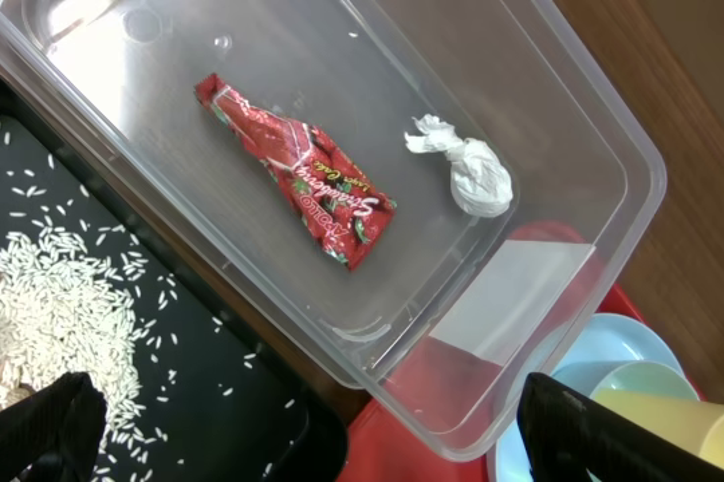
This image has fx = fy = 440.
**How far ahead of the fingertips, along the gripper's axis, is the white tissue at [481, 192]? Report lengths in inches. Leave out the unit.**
7.4

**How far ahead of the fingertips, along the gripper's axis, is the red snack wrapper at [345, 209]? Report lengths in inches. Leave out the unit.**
6.8

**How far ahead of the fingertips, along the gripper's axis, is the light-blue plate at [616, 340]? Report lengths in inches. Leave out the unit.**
7.5

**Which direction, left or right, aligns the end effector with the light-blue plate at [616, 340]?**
right

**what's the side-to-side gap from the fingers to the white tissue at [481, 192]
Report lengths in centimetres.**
10.8 right

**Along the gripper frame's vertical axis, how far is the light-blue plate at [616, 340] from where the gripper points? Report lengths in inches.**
5.5 down

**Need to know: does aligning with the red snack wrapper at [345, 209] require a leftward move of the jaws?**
No

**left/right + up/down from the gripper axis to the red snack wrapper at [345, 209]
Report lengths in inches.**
0.8 right, 1.0 down

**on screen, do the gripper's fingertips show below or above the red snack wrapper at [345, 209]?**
Below

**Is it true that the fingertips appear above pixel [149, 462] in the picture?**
Yes

